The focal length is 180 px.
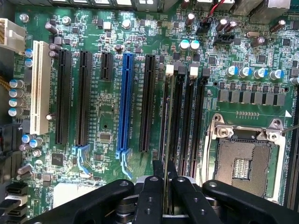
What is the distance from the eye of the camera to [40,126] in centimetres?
16.9

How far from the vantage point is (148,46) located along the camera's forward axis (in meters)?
0.175

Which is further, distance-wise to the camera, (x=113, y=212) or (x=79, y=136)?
(x=79, y=136)

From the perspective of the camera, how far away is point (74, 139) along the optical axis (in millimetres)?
183

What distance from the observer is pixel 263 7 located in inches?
5.79

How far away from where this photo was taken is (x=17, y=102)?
17.6cm

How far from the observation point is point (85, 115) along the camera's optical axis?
0.579 feet

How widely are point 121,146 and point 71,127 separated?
55 millimetres

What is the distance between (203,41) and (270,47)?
0.204 feet

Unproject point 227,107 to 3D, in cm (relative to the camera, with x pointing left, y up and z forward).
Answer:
(-7.5, 0.6, 17.5)

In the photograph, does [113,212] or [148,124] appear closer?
[113,212]

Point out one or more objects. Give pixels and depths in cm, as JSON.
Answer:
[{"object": "long thin dark-green ram stick", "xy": [166, 121], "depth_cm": 17.6}]

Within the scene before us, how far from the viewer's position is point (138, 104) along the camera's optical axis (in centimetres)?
17.9

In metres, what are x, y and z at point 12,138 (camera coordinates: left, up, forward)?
(0.129, -0.023, 0.172)

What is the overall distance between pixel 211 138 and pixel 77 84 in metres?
0.140

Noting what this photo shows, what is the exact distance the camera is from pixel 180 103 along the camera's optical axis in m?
0.174

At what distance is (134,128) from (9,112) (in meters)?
0.120
